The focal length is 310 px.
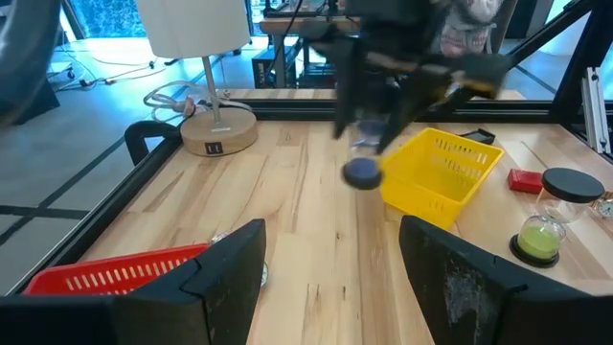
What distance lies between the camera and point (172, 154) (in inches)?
21.74

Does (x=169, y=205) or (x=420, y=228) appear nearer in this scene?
(x=420, y=228)

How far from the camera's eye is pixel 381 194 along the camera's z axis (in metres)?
0.41

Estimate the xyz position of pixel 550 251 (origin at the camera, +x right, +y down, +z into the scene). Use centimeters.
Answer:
(25.3, 8.0, 32.1)

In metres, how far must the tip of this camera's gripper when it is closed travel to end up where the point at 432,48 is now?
0.21

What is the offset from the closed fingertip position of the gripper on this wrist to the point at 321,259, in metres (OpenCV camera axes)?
(0.004, 0.075, 0.239)

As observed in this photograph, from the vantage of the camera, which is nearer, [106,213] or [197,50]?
[106,213]

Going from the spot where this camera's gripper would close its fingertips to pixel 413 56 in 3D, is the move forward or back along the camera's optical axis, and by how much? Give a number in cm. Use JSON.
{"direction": "forward", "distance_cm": 14.4}

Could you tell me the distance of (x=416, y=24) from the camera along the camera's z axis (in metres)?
0.24

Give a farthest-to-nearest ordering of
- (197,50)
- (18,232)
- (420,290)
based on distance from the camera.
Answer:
(18,232)
(197,50)
(420,290)

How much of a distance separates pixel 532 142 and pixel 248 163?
498 millimetres

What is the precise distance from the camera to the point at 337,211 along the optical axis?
413mm

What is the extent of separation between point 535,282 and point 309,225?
13.28 inches

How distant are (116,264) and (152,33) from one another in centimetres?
32.6

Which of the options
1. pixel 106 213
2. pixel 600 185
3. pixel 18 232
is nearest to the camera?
pixel 600 185

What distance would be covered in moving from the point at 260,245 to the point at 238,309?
0.02 m

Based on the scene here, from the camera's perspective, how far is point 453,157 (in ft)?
1.51

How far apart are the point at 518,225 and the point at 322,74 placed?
2561 millimetres

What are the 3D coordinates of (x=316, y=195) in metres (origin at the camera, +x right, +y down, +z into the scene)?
(0.012, 0.029, 0.441)

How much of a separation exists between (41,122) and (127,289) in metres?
3.44

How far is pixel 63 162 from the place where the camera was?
2210mm

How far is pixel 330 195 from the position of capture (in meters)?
0.44

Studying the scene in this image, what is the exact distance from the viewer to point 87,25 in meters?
4.32

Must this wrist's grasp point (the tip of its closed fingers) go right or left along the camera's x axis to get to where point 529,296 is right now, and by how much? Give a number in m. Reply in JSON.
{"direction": "right", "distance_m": 0.030}

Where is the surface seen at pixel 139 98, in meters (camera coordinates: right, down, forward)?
(-1.762, -0.805, 3.210)

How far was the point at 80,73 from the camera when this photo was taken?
11.881 feet

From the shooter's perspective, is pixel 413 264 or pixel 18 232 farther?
pixel 18 232
